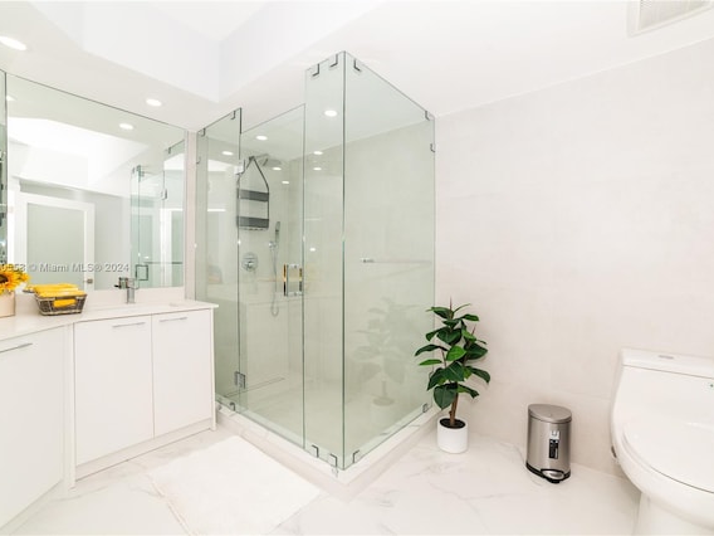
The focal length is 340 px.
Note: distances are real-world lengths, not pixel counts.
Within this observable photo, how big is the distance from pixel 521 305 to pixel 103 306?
281 centimetres

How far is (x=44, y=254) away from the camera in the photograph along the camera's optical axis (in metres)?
2.18

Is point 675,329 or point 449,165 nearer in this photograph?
point 675,329

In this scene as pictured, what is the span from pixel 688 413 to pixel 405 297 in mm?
1522

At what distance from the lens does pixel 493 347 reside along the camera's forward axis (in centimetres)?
231

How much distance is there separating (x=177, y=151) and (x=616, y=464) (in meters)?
3.68

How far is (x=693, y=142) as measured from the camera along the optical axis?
64.9 inches

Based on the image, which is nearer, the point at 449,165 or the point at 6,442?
the point at 6,442

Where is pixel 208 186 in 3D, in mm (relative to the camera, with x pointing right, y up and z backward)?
(-1212, 664, -2856)

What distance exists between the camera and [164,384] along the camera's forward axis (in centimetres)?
218

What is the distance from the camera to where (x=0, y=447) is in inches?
55.4

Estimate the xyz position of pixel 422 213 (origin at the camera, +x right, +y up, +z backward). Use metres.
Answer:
(0.49, 0.40, -2.49)

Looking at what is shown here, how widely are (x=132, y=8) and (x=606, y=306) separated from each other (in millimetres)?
3138

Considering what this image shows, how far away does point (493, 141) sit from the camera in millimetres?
2294

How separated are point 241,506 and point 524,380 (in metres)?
1.77

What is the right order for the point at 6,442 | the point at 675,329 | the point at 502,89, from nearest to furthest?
1. the point at 6,442
2. the point at 675,329
3. the point at 502,89

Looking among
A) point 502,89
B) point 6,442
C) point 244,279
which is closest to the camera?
point 6,442

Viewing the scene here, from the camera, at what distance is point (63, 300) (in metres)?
1.99

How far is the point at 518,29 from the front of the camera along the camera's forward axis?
161cm

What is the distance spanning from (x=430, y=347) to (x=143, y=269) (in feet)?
7.10

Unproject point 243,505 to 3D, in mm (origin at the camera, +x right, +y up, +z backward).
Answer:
(-550, -1154, -1692)

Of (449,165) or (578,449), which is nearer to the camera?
(578,449)

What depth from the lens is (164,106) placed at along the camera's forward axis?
8.01 ft
